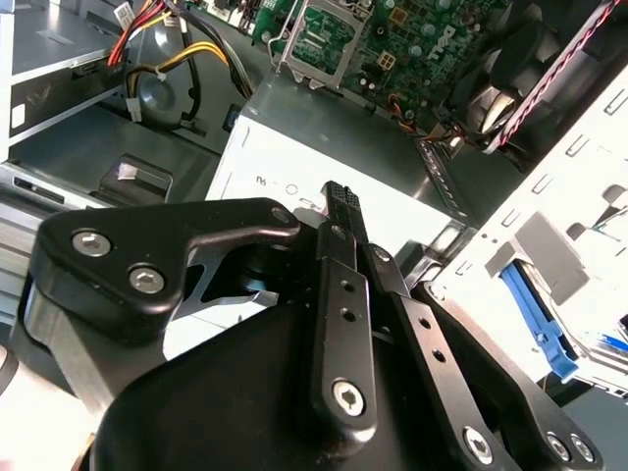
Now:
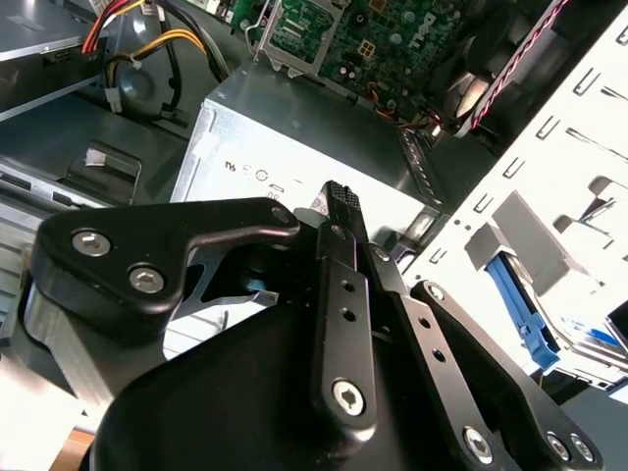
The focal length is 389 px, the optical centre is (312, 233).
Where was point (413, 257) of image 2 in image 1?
[439, 269]
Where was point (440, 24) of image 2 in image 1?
[459, 36]
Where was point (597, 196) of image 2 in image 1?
[610, 204]
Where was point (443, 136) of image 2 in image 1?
[462, 147]
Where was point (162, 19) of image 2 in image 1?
[184, 30]
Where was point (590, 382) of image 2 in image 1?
[607, 389]
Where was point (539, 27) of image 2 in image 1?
[572, 49]
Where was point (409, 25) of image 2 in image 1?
[429, 37]
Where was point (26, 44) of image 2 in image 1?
[57, 59]
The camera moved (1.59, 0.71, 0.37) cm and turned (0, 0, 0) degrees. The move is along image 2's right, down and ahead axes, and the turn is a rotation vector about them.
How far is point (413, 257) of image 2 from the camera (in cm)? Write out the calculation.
Match in image 1: (439, 269)
Lens distortion: small
Corrected for the turn = (439, 269) rotated by (0, 0, 0) degrees = (439, 269)
Parallax in x = 439 − 413 = 26 px
Pixels from centre = 439 − 312 = 127 px
Depth = (focal length × move right − pixels from centre × move ahead) ÷ parallax = (389 × 1.59 − 127 × 0.37) ÷ 26 = (618.51 − 46.99) ÷ 26 = 571.52 ÷ 26 = 22.0 cm
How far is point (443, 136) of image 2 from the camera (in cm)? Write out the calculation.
Match in image 1: (462, 147)
Lens distortion: small
Corrected for the turn = (462, 147) rotated by (0, 0, 0) degrees = (462, 147)
Parallax in x = 462 − 443 = 19 px
Pixels from centre = 462 − 312 = 150 px
Depth = (focal length × move right − pixels from centre × move ahead) ÷ parallax = (389 × 1.59 − 150 × 0.37) ÷ 19 = (618.51 − 55.5) ÷ 19 = 563.01 ÷ 19 = 29.6 cm
